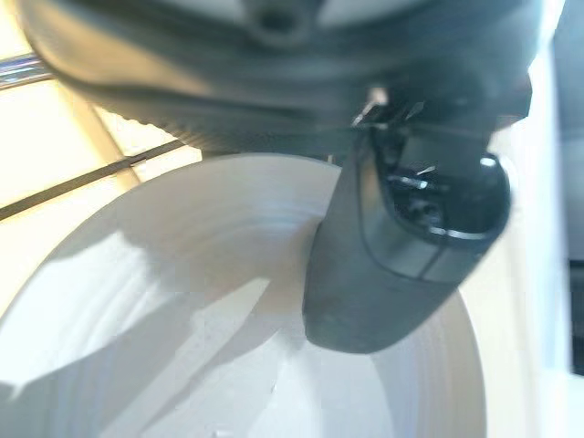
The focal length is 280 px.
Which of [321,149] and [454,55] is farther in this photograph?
[321,149]

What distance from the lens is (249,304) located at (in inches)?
4.25

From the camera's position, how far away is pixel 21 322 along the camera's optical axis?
6.7 centimetres

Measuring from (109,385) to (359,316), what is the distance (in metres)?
0.078

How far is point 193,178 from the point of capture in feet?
0.274

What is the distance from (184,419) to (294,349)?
4.2cm

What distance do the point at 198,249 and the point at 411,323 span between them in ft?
0.236

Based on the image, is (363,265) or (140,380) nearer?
(363,265)

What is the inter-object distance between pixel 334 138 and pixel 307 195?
25mm

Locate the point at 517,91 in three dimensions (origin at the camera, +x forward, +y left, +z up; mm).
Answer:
(43, -33, 22)

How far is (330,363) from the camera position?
109 millimetres

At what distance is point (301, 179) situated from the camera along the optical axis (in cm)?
9.3

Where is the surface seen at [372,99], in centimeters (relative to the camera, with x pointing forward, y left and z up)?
(6.2, -1.5, 2.9)

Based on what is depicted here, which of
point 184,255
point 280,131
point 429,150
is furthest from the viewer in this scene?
point 184,255

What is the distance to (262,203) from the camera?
3.84 inches

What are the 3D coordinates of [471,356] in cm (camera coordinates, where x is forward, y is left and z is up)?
(11.3, -6.7, -5.0)

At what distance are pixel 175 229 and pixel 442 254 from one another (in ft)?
0.261

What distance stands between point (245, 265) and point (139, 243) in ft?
0.119

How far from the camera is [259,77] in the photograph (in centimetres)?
4.7

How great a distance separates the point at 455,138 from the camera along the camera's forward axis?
0.143 feet

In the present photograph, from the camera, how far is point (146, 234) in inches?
3.38

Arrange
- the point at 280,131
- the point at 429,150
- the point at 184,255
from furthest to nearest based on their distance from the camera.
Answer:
1. the point at 184,255
2. the point at 280,131
3. the point at 429,150

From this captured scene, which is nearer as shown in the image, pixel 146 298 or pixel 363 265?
pixel 363 265
